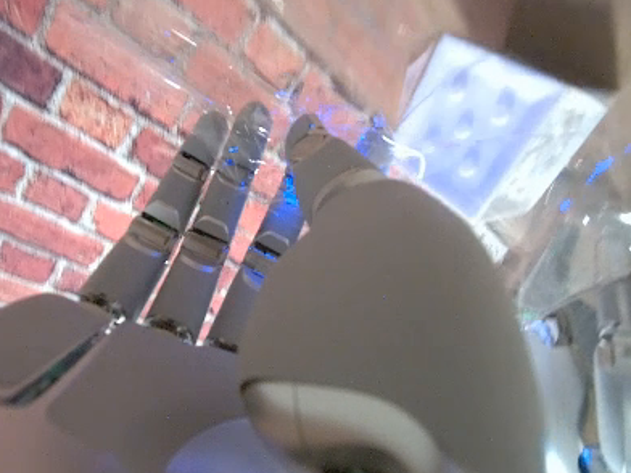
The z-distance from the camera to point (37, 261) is 0.530 metres.
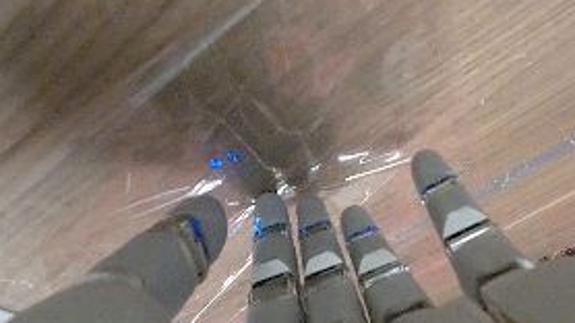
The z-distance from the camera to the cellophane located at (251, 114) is 0.156 metres.
